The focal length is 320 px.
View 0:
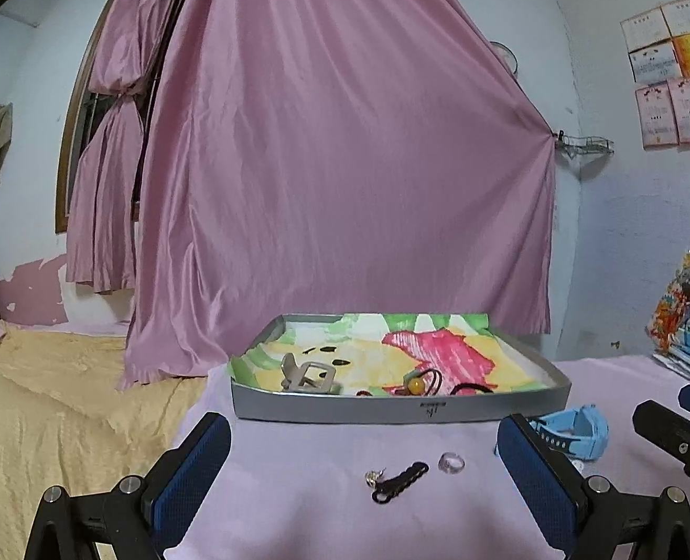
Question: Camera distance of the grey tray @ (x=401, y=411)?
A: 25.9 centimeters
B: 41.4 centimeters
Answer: A

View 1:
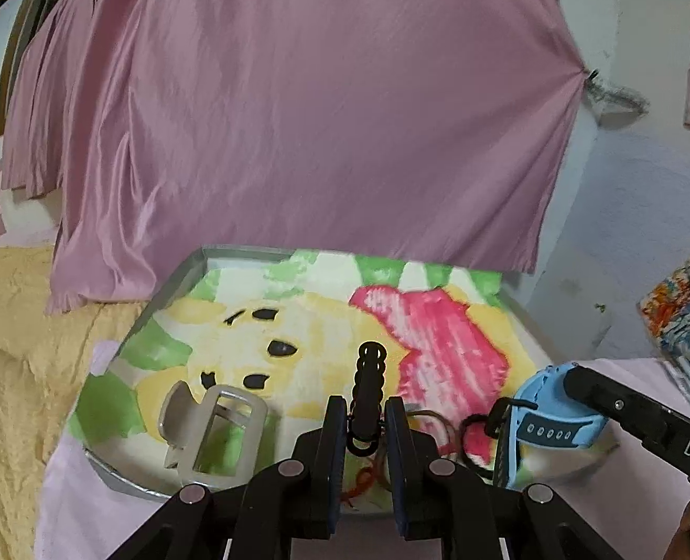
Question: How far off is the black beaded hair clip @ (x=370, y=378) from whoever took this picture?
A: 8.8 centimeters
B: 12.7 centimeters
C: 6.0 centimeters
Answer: B

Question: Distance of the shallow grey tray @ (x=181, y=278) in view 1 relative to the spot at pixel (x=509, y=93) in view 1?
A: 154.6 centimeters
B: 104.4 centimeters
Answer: B

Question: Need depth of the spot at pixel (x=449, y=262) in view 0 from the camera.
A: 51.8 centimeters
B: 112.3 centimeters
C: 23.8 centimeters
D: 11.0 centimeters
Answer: B

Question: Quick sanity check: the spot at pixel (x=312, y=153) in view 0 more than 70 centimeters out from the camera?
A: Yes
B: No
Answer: A

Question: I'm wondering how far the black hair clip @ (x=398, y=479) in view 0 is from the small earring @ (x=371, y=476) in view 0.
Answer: 2.0 centimeters

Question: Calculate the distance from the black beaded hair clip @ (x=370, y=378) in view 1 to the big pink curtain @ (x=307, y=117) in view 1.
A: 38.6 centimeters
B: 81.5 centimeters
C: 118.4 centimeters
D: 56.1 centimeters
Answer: B

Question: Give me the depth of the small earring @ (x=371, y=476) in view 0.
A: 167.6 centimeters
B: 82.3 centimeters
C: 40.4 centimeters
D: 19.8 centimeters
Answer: D

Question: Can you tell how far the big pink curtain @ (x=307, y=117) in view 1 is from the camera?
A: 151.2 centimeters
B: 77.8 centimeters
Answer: B

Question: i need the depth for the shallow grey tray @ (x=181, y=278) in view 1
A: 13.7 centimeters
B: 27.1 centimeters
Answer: B

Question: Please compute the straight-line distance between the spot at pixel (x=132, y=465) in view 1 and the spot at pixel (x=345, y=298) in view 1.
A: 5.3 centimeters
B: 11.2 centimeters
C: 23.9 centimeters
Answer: C

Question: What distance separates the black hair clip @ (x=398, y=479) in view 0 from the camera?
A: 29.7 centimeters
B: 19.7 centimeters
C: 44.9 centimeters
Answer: B

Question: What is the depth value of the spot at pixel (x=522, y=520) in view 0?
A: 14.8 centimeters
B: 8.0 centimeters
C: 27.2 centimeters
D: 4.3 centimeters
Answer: A

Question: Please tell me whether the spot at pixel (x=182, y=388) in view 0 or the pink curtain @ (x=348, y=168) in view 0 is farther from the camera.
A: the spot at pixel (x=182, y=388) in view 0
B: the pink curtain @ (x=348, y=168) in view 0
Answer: B

